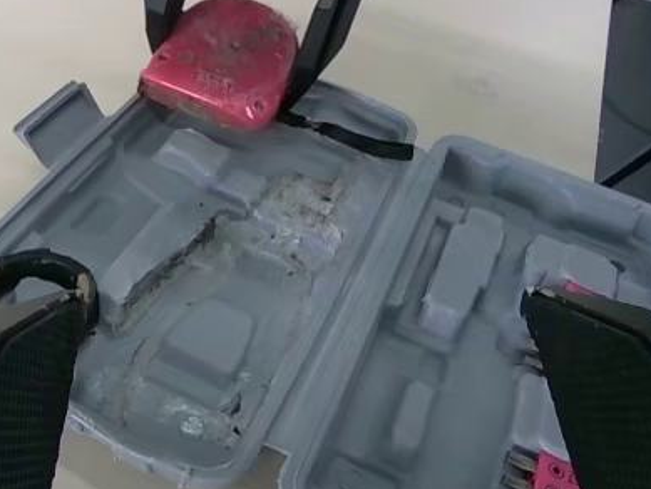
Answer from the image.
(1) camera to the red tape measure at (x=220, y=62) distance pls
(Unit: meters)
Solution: 0.277 meters
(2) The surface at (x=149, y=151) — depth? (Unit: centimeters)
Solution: 28.0 centimeters
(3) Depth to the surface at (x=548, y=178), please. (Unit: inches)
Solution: 11.8 inches
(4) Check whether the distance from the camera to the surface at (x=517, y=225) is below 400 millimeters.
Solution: yes
